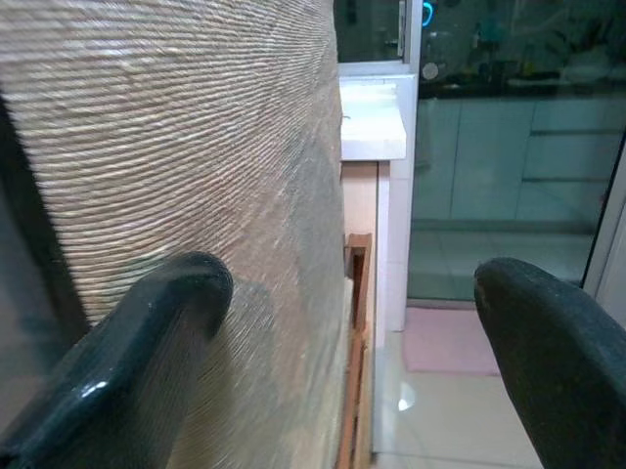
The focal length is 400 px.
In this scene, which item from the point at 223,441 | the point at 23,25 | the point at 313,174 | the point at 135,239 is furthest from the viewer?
the point at 313,174

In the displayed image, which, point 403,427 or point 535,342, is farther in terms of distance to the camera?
point 403,427

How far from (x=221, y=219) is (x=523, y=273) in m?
0.079

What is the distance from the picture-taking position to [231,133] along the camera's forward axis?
11.9 centimetres

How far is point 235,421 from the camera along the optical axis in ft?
0.454

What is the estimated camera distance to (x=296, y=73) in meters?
0.196

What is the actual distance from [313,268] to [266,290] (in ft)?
0.296

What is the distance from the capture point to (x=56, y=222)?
0.264ft

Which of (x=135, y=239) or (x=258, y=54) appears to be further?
(x=258, y=54)

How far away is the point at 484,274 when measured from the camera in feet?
0.317

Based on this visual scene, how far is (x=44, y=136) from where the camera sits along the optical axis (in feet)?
0.242

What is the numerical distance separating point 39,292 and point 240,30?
0.305ft

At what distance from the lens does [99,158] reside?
8.0 cm

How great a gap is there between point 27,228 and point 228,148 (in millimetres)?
54

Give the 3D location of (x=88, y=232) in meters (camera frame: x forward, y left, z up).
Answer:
(0.084, 0.048, 0.001)

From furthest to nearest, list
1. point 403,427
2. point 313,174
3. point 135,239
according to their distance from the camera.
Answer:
point 403,427 > point 313,174 > point 135,239

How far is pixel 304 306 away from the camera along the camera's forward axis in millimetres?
234

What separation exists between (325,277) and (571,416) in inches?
8.90

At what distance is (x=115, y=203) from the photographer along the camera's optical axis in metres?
0.085

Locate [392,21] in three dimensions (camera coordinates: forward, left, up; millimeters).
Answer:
(1013, -200, 560)

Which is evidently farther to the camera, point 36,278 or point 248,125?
point 248,125

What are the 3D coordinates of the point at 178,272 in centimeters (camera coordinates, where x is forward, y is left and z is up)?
(7.9, 2.7, -0.7)
